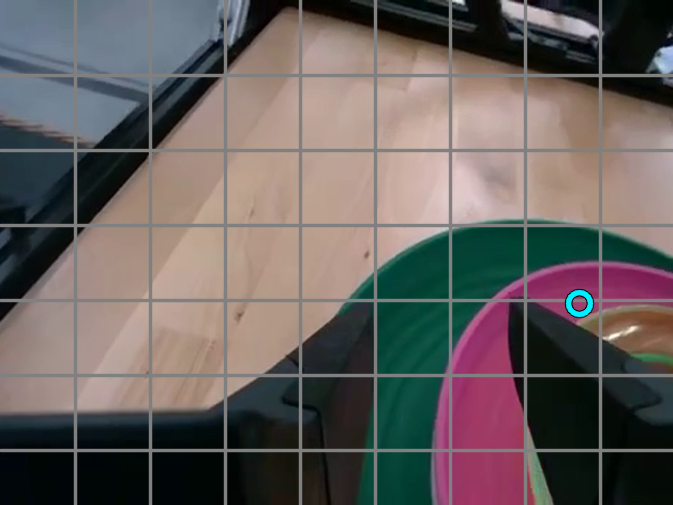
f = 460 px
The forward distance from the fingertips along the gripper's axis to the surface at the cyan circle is 8.4 cm.
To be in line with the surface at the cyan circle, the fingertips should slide 7.0 cm to the right.
